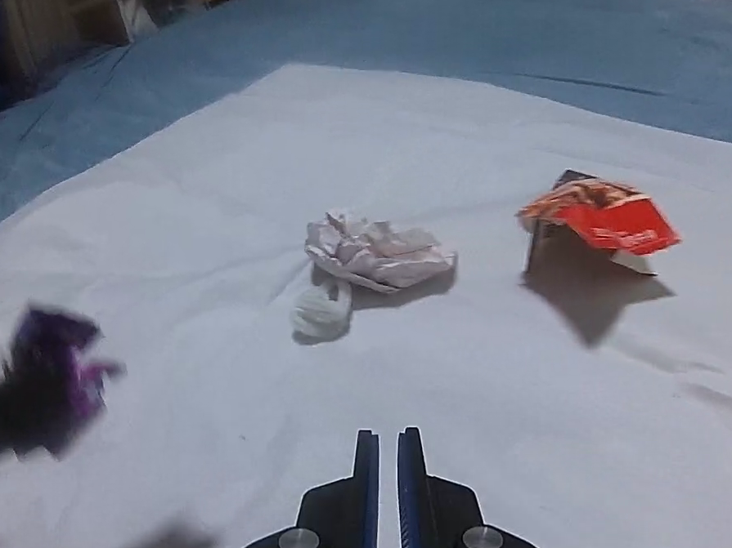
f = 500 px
blue cover position in the image - (464,32)
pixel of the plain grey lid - Not visible
pixel of the torn red-orange carton - (599,235)
